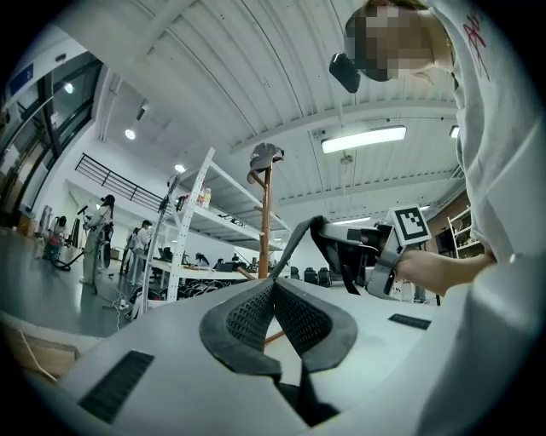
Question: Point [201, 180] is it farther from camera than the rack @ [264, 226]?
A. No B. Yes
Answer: B. Yes

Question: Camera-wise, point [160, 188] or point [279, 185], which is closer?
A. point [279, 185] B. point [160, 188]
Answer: A. point [279, 185]

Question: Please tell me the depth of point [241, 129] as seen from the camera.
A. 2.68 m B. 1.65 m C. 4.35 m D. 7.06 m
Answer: B. 1.65 m

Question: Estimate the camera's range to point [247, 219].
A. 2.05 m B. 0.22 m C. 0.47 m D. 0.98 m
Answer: A. 2.05 m

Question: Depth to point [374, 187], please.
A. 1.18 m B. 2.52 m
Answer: B. 2.52 m

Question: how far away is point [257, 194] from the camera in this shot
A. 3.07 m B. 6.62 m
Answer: A. 3.07 m

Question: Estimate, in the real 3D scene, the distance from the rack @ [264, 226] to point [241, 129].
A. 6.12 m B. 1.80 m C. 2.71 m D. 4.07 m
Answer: B. 1.80 m

